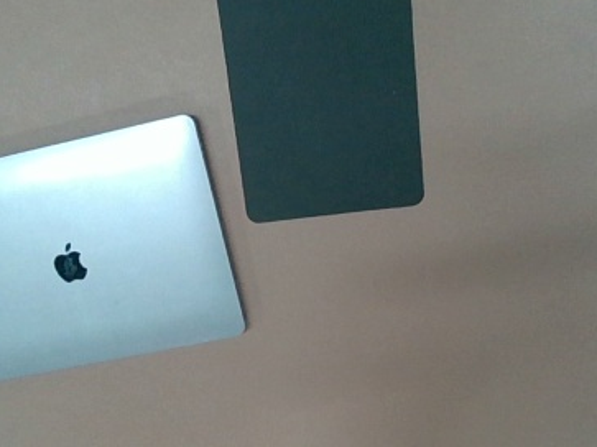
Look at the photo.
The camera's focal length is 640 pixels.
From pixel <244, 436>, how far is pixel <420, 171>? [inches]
roughly 12.6 inches
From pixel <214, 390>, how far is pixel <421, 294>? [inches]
roughly 9.0 inches
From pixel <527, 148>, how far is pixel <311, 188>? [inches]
roughly 7.7 inches
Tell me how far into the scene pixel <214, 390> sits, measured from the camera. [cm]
roughly 63.4 centimeters
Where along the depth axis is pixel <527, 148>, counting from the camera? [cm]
roughly 58.4 centimeters
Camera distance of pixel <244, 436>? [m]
roughly 0.642 meters
